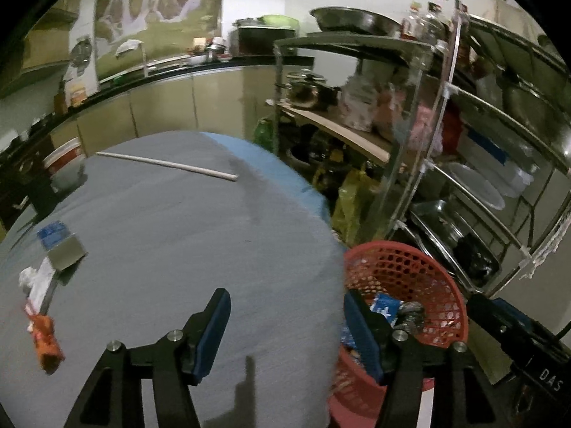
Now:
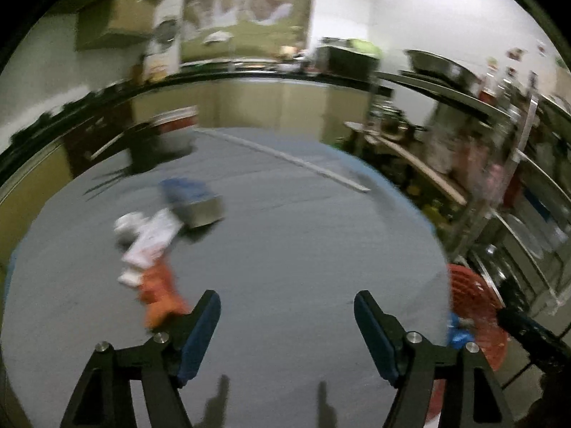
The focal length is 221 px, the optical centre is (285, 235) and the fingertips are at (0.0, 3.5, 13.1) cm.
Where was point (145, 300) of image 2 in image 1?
[35, 345]
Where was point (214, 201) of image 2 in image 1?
[71, 241]
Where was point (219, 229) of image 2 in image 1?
[85, 264]
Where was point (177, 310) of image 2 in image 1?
[51, 351]
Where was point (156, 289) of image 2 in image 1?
[37, 336]
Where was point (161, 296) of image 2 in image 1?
[39, 342]
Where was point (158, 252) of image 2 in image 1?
[40, 300]
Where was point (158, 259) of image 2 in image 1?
[40, 307]
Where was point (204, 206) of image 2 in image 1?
[60, 251]
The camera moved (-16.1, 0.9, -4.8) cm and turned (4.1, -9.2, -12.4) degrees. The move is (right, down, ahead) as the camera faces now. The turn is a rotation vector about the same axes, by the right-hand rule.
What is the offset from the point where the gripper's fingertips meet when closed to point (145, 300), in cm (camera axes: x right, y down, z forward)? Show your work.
Same point in image 1: (35, 345)
Lens distortion: too large to triangulate
Estimated depth ~ 19.7 cm
Right of the camera ~ -15.2 cm
Down from the camera ~ 7.1 cm
Offset = (right, down, depth) - fingertips = (-15.2, 7.1, 19.7) - (0.0, 3.5, 13.1) = (-15.2, 3.6, 6.6) cm
Between the fingers? no
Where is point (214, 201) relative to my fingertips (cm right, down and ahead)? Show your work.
Same point in image 1: (71, 241)
Lens distortion: too large to triangulate
Estimated depth ~ 28.6 cm
Right of the camera ~ -9.6 cm
Down from the camera ~ -4.6 cm
Offset = (right, down, depth) - fingertips = (-9.6, -4.6, 28.6) - (0.0, 3.5, 13.1) = (-9.6, -8.1, 15.5) cm
Between the fingers? no
